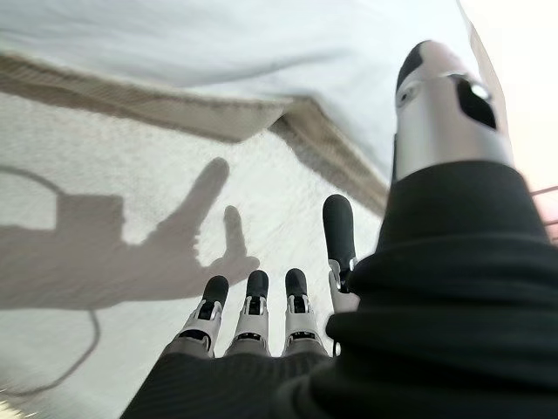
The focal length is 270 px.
Say which is more distant from the camera: the point at column 240, row 258 or the point at column 357, row 201.
Answer: point at column 357, row 201
Say which is more distant from the camera: the point at column 92, row 104 or the point at column 140, row 361.
Answer: point at column 140, row 361
